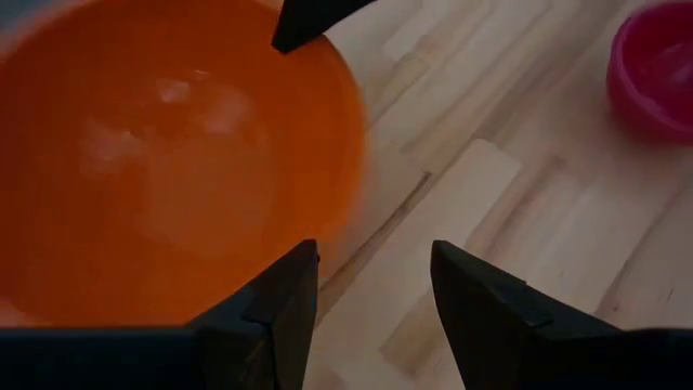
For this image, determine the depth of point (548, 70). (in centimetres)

29.5 cm

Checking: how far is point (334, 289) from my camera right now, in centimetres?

25.1 cm

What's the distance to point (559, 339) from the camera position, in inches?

2.1 in

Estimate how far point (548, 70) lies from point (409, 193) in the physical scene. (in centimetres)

16.3 cm

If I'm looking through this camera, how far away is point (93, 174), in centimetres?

22.9 cm

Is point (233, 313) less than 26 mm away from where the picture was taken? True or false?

False

